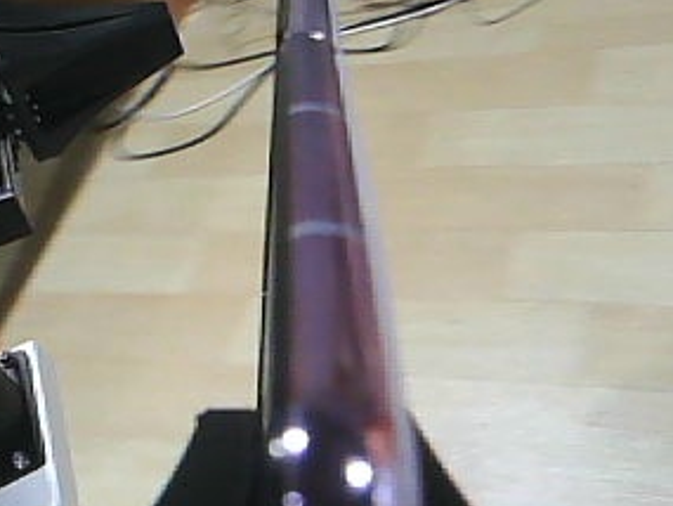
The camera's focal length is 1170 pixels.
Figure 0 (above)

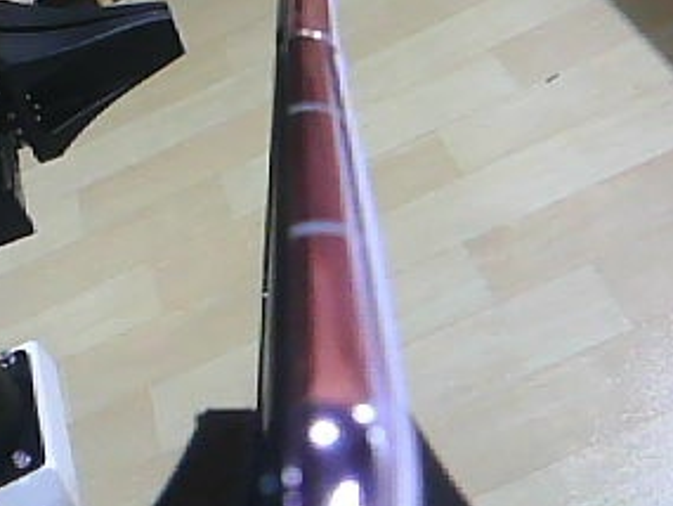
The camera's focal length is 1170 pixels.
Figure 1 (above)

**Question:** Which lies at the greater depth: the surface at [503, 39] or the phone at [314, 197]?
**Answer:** Looks like the surface at [503, 39].

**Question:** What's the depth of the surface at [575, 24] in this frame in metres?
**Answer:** The camera is 1.86 metres from the surface at [575, 24].

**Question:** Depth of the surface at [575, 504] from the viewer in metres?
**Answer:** Maybe 1.33 metres.

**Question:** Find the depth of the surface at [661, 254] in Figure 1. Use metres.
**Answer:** Close to 1.52 metres.

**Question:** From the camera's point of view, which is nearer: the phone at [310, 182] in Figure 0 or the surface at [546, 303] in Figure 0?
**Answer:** The phone at [310, 182] in Figure 0 is closer to the camera.

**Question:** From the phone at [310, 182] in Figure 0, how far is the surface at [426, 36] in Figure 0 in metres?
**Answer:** Close to 1.92 metres.

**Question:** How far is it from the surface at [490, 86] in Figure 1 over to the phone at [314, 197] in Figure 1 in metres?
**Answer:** Best guess: 1.76 metres.

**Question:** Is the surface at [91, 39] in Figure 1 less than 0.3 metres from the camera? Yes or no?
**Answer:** no

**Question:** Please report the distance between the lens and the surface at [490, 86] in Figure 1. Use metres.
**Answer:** It's about 1.84 metres away.

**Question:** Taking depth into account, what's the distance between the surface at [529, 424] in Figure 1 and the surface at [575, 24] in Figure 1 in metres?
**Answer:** approx 0.74 metres

